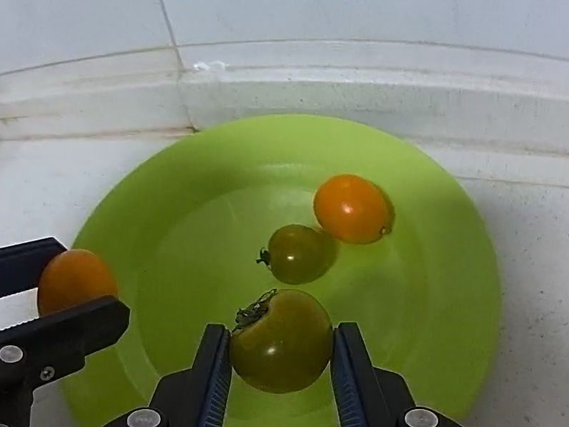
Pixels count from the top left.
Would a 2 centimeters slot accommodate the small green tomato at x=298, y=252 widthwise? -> No
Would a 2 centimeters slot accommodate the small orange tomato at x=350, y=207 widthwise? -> No
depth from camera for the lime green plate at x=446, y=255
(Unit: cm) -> 18.5
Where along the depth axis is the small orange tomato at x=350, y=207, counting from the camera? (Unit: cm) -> 19.3
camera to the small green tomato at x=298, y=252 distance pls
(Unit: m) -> 0.192
